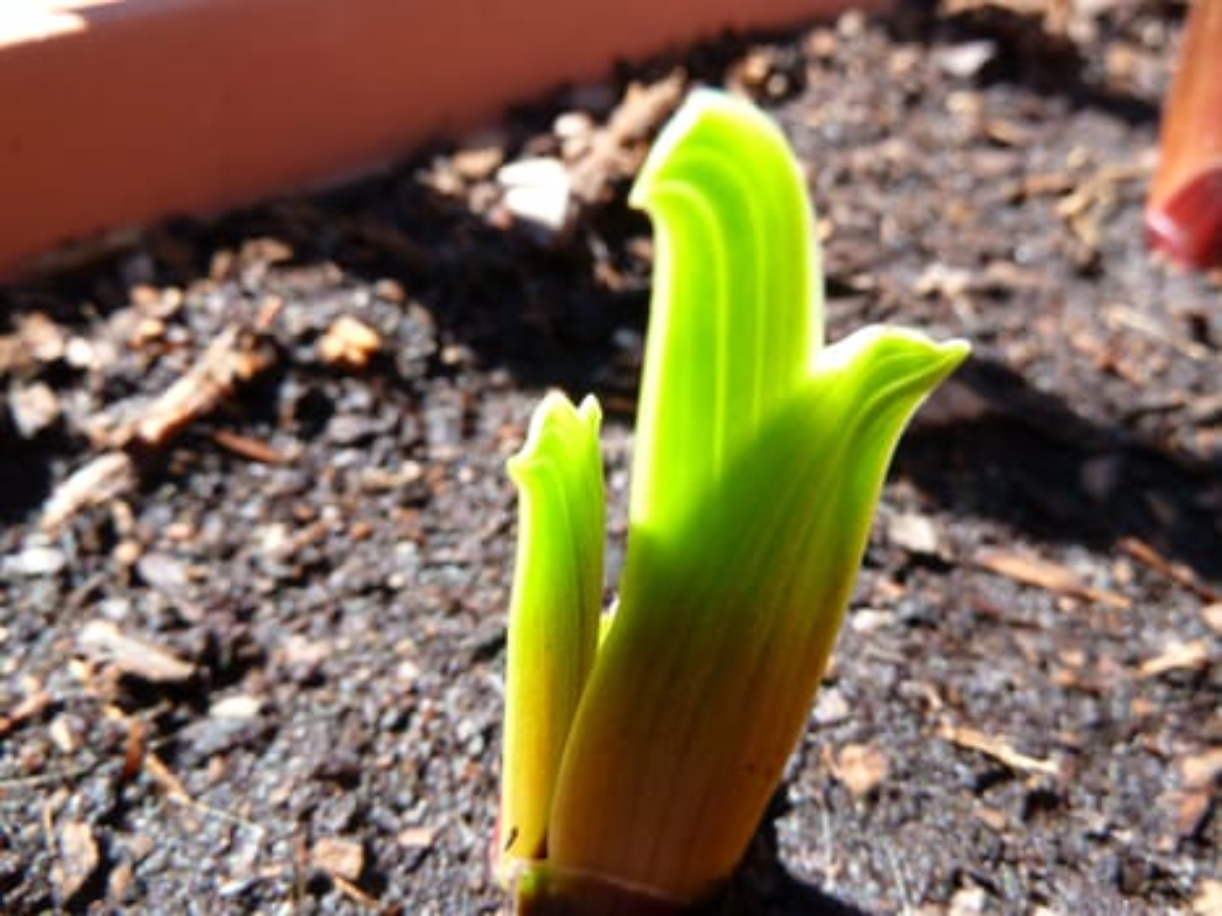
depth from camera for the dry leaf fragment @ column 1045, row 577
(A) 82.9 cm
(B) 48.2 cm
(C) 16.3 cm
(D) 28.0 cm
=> D
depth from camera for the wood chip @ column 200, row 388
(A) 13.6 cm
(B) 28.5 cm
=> B
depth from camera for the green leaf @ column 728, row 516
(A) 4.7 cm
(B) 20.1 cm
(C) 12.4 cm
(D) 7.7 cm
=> B
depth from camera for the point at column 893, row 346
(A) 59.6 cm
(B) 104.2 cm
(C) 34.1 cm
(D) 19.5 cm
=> D
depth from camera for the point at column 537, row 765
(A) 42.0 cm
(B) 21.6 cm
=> B
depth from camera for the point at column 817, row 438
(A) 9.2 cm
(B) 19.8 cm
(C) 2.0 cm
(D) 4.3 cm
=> B
